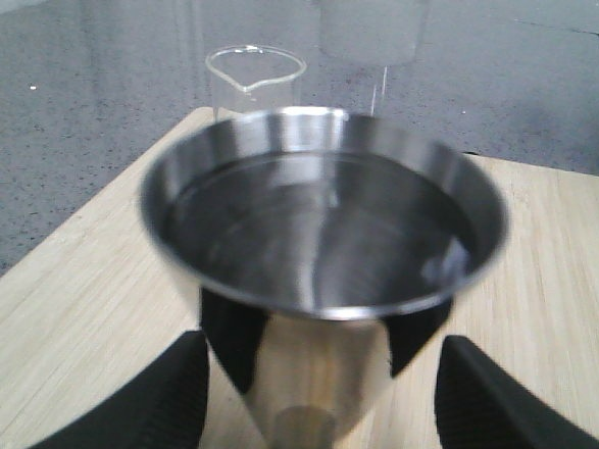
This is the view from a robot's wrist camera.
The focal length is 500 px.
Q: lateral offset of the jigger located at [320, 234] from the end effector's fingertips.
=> left by 0.001 m
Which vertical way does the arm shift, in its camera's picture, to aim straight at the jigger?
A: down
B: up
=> B
